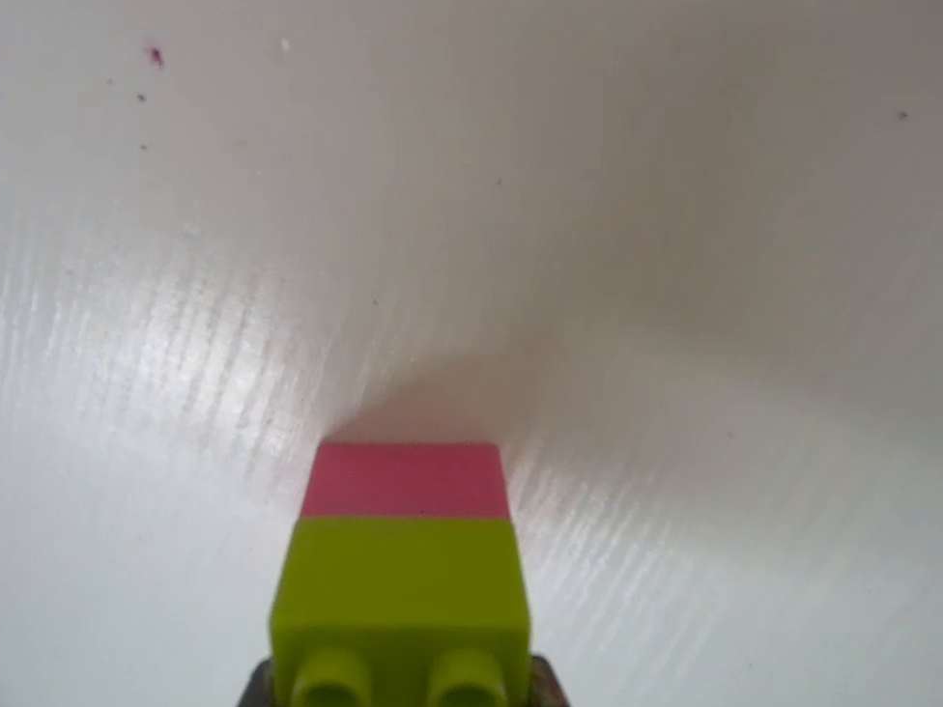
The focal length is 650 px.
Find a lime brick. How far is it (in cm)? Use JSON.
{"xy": [402, 602], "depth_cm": 8.0}
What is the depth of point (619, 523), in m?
0.12
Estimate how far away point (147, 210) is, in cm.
9.4
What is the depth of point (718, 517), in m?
0.12
